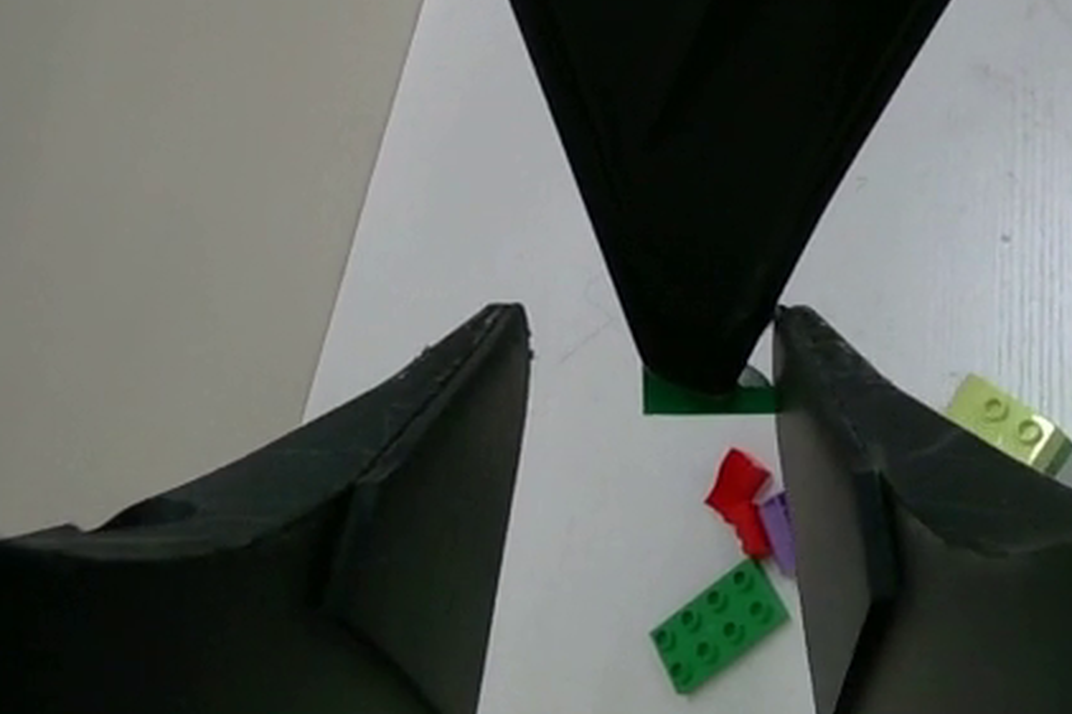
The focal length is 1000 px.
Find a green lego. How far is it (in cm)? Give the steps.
Pixel: (737, 608)
Opposite edges: (665, 667), (770, 587)
Size in pixels = √((770 - 665)² + (667 - 587)²) = 132 px
True size ≈ 6.3 cm
Depth = focal length × true size / size in pixels = 1000 × 6.3 / 132 = 47.7 cm
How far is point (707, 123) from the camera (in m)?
0.121
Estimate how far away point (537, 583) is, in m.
0.521
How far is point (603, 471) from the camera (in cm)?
52.7
